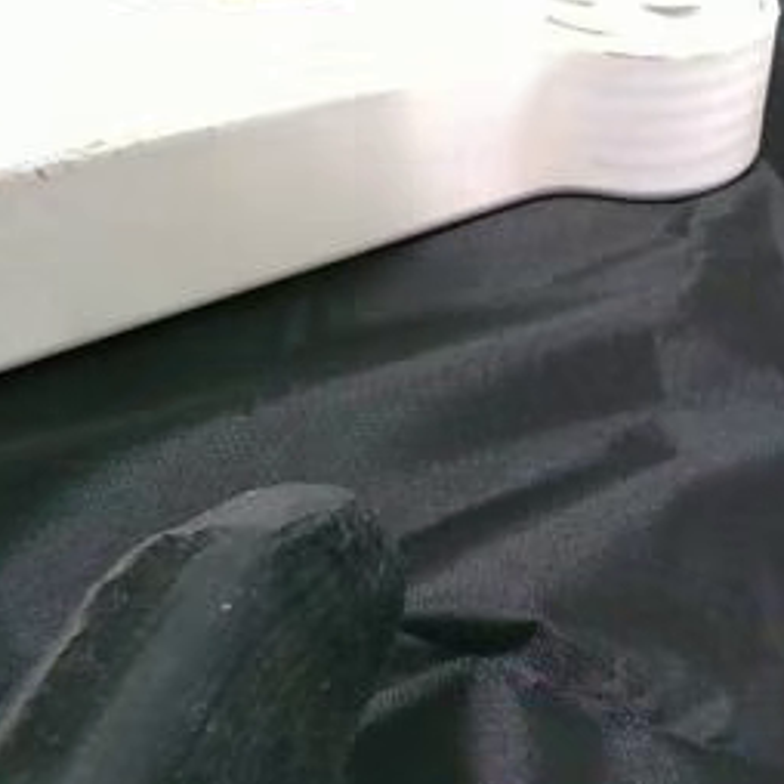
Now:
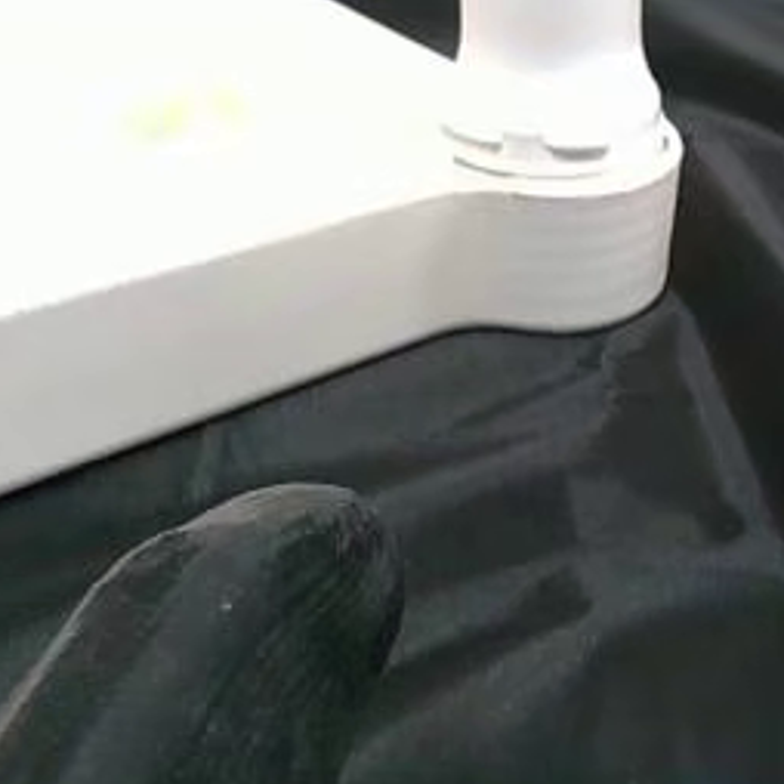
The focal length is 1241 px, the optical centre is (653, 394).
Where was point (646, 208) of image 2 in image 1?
[742, 70]
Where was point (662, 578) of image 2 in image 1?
[748, 430]
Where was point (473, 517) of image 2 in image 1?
[560, 367]
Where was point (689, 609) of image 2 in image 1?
[776, 459]
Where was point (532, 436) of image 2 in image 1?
[621, 294]
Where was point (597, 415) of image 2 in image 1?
[686, 276]
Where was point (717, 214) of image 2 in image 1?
out of view
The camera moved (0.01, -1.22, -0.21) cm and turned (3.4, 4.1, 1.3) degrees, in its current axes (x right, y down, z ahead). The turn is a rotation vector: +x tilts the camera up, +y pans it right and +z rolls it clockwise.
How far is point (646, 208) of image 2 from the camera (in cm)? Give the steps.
Match in image 1: (742, 70)
Lens distortion: small
Corrected for the turn = (742, 70) rotated by (-3.4, -4.1, -1.3) degrees = (646, 147)
Shift in y = 147 − 208 = -61 px
Pixels from centre = 147 − 394 = -247 px
Depth = (focal length × move down − pixels from centre × move ahead) ÷ shift = (1241 × (-1.22) − (-247) × (-0.21)) ÷ (-61) = (-1514.02 − 51.87) ÷ (-61) = -1565.89 ÷ (-61) = 25.7 cm
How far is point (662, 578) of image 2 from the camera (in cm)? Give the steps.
Match in image 1: (748, 430)
Lens distortion: small
Corrected for the turn = (748, 430) rotated by (-3.4, -4.1, -1.3) degrees = (661, 503)
Shift in y = 503 − 578 = -75 px
Pixels from centre = 503 − 394 = 109 px
Depth = (focal length × move down − pixels from centre × move ahead) ÷ shift = (1241 × (-1.22) − 109 × (-0.21)) ÷ (-75) = (-1514.02 − (-22.89)) ÷ (-75) = -1491.13 ÷ (-75) = 19.9 cm
